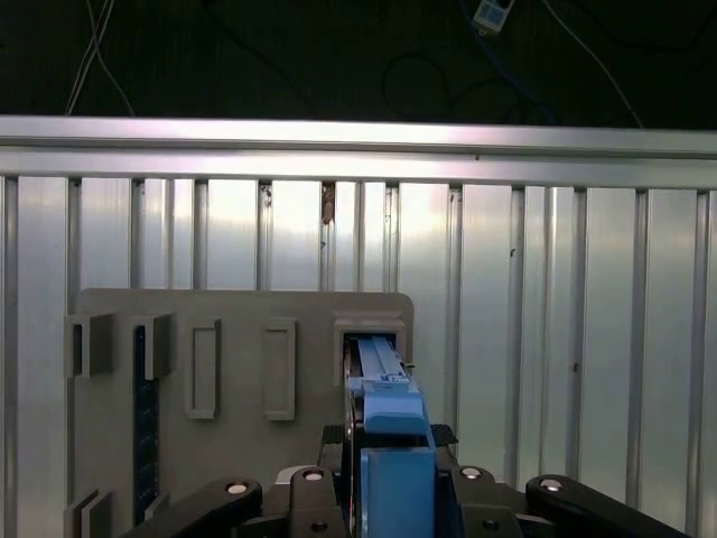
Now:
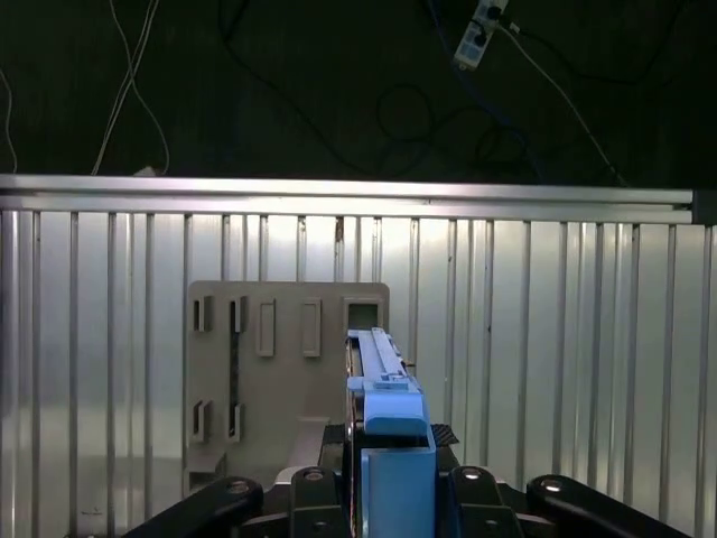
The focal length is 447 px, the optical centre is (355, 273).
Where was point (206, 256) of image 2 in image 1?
[105, 248]
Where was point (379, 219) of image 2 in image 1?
[395, 186]
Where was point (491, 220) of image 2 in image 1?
[582, 187]
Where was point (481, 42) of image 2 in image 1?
[504, 3]
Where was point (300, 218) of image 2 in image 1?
[263, 184]
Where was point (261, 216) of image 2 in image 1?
[197, 182]
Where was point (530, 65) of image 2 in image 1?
[561, 31]
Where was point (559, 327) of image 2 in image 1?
[695, 367]
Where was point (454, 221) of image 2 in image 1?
[520, 189]
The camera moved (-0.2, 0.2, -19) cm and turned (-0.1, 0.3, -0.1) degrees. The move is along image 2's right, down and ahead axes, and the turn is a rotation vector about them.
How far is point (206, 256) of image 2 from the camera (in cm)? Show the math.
In image 1: (105, 248)
Lens distortion: small
Corrected for the turn = (105, 248) rotated by (0.1, -0.3, 0.1) degrees = (102, 247)
Parallax in x = 102 - 206 = -104 px
Pixels from centre = 102 - 355 = -253 px
Depth = (focal length · move right - pixels from centre · move ahead) / parallax = (447 · (-0.2) - (-253) · (-19)) / (-104) = (-89.4 - 4807) / (-104) = -4896.4 / (-104) = 47.1 cm
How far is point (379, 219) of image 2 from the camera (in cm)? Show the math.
In image 1: (395, 186)
Lens distortion: small
Corrected for the turn = (395, 186) rotated by (0.1, -0.3, 0.1) degrees = (393, 185)
Parallax in y = 185 - 219 = -34 px
Pixels from centre = 185 - 273 = -88 px
Depth = (focal length · move down - pixels from centre · move ahead) / parallax = (447 · 0.2 - (-88) · (-19)) / (-34) = (89.4 - 1672) / (-34) = -1582.6 / (-34) = 46.5 cm
